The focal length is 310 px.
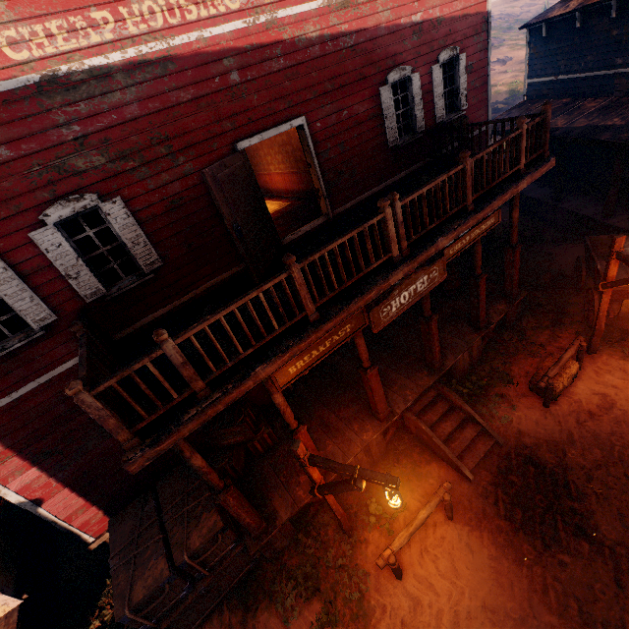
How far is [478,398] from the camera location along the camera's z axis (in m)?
8.33

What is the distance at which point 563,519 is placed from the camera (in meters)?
5.88

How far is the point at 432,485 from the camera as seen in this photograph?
7.02m

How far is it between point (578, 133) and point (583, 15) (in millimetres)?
4813

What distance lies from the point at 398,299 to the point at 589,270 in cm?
803

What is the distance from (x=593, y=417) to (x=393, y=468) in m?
4.63

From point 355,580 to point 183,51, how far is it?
10.2 meters

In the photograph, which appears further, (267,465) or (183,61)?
(267,465)

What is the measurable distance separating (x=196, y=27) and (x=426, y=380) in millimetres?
8696

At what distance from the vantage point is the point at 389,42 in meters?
7.59

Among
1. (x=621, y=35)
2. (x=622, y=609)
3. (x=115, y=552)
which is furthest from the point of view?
(x=621, y=35)

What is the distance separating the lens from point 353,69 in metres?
7.26

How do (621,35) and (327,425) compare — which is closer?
(327,425)

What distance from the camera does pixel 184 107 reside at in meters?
5.70

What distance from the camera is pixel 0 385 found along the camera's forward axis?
548 cm

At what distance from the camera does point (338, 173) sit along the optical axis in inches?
312

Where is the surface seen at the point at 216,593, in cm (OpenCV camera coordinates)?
(-197, 563, 635)

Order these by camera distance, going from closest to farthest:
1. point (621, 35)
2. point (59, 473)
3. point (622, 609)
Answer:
1. point (622, 609)
2. point (59, 473)
3. point (621, 35)

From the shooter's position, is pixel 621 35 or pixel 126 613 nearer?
pixel 126 613

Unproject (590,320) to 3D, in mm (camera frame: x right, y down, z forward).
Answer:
(7732, 179, 8820)

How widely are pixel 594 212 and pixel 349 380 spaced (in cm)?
1134

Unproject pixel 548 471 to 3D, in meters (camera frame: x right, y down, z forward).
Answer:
(4.89, 3.27, 6.56)

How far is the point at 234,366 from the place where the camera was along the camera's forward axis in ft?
15.0
